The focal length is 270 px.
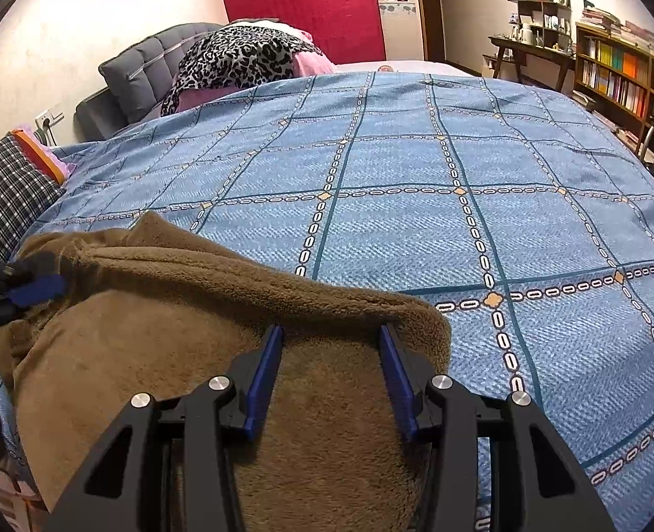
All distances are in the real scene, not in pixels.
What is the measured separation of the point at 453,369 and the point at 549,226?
0.541 ft

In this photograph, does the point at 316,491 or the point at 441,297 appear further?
the point at 441,297

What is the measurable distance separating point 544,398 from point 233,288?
16.9 centimetres

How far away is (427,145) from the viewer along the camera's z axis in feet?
0.988

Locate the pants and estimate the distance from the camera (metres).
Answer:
(163, 328), 0.128 metres

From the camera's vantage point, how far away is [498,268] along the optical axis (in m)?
0.162

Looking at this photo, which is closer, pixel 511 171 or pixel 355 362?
pixel 355 362

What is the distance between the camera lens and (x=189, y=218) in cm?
27.0

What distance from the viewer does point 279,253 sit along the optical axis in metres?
0.211

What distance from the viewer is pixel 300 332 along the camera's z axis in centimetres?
12.4

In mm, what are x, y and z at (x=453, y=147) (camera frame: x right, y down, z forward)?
(157, -146, 290)

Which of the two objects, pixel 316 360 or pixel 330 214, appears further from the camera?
pixel 330 214

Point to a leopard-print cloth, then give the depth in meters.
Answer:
[238, 57], 0.768 meters

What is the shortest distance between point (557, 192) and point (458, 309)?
203 millimetres

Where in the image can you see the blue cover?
[420, 195]

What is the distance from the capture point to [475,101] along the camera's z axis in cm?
39.1

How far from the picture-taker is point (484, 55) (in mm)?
2235

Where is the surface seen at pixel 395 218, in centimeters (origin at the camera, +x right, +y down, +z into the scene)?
(5.6, -3.9, 21.7)

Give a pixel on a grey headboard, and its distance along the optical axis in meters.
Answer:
(141, 75), 0.918 meters

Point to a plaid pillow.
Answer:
(8,195)

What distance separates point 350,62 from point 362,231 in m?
3.331

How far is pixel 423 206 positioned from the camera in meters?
0.222
